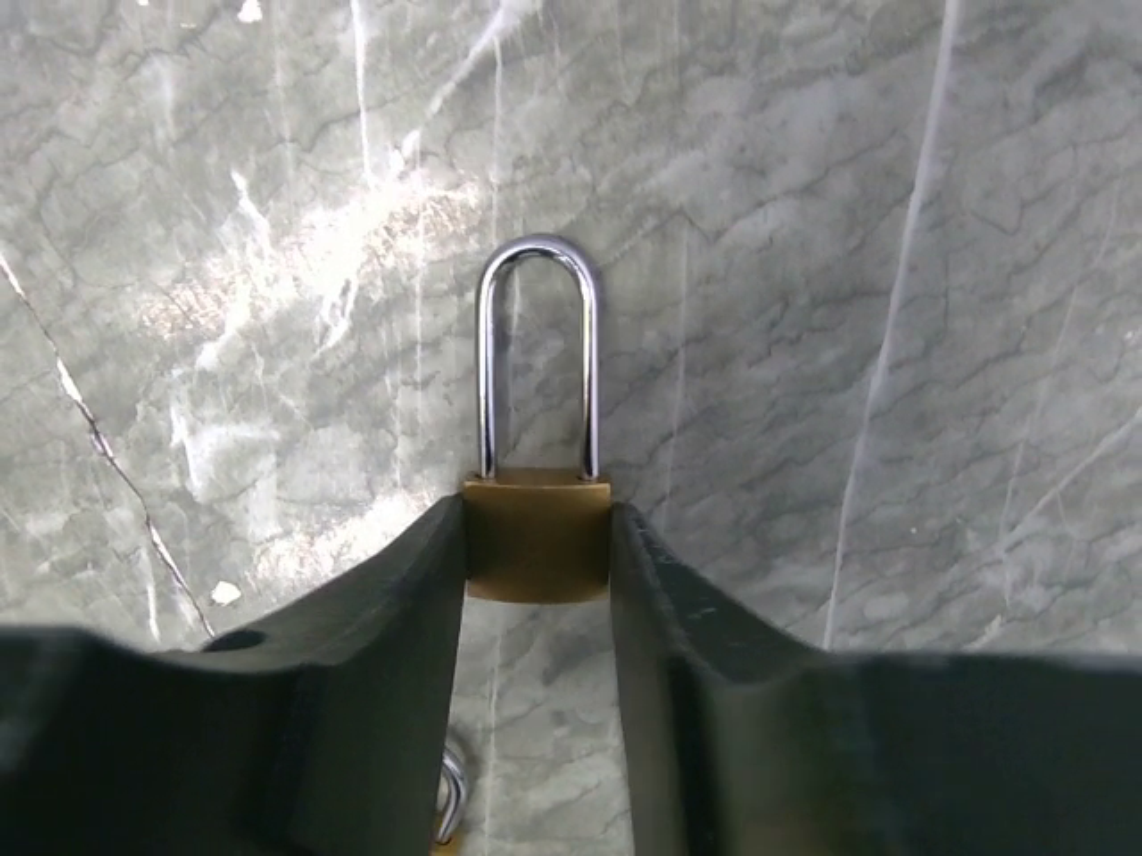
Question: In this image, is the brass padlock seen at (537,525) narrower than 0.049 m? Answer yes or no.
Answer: Yes.

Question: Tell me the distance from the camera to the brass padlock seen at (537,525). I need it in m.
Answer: 0.141 m.

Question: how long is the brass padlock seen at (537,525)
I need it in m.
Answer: 0.074 m.

